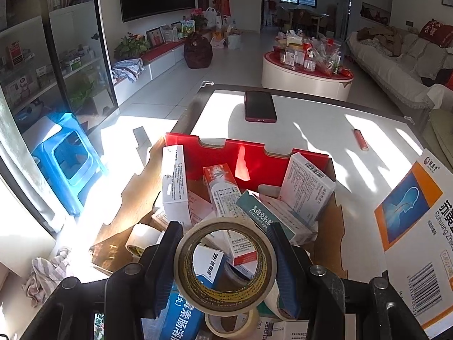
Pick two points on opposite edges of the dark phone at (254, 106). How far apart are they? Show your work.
Real size ≈ 7.8 cm
Edge pixels: (244, 106), (274, 106)
Size in pixels = 274 - 244 = 30 px
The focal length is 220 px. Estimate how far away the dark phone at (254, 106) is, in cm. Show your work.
Distance = focal length × real size / size in pixels = 220 × 7.8 / 30 = 57.2 cm
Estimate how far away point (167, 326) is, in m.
0.167
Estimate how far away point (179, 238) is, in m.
0.105
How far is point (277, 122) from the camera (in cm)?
51.0
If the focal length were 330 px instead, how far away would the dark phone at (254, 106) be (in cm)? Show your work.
Distance = focal length × real size / size in pixels = 330 × 7.8 / 30 = 85.8 cm
